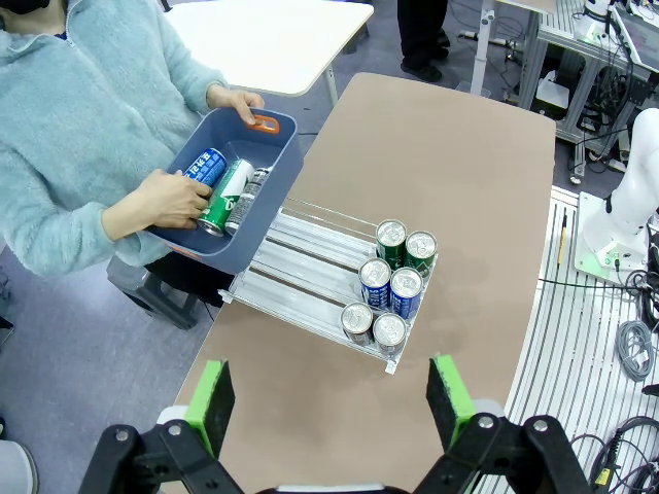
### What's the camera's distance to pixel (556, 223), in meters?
0.875

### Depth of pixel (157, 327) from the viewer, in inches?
67.6

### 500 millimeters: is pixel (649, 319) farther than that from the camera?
Yes.

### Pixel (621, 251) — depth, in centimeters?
73.9

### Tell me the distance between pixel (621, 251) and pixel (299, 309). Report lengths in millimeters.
808

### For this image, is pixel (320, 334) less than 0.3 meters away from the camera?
No.

